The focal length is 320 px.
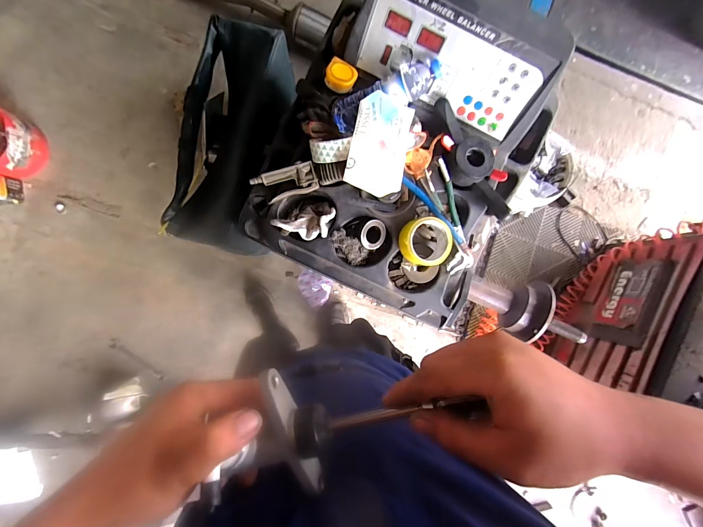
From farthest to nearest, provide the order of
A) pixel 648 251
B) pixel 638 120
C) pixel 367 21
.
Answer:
pixel 638 120 > pixel 648 251 > pixel 367 21

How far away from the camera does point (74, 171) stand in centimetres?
132.2

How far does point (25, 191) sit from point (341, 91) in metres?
1.441

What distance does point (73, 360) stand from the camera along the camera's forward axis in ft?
4.232

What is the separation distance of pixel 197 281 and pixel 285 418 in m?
1.242

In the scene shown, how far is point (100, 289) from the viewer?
1.261 m

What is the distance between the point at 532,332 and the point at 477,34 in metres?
0.644

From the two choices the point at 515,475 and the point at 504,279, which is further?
the point at 504,279

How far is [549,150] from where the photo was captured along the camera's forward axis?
3.796 ft

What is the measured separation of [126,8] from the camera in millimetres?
1421

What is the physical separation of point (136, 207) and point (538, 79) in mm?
1472

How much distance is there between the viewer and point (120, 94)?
4.452 feet

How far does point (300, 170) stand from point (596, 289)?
135.0cm

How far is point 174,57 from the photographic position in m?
1.407

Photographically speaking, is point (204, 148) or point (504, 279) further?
point (504, 279)

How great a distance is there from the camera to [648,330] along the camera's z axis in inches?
42.71

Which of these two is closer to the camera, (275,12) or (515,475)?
(515,475)

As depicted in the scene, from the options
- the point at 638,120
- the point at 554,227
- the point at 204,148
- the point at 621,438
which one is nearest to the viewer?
the point at 621,438

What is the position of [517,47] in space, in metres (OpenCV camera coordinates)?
(0.290, -0.376, 0.561)

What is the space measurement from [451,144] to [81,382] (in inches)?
64.80

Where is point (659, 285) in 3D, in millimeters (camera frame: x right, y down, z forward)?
(1075, 75, 1125)

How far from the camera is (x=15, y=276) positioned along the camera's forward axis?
1.228 metres

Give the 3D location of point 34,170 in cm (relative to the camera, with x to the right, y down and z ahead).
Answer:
(-127.0, -37.1, 129.1)
